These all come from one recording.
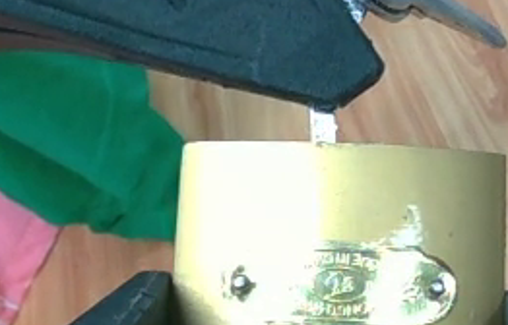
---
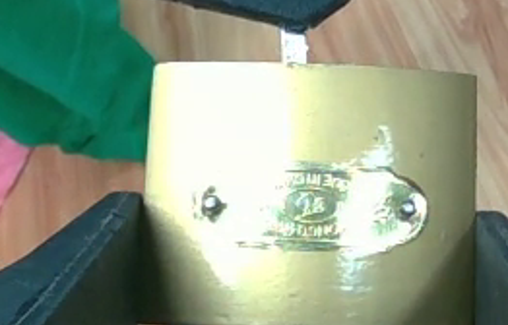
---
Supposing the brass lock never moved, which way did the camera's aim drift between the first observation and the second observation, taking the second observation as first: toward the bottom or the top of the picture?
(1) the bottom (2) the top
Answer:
(2)
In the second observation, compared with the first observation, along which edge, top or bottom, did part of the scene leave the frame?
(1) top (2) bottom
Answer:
(1)
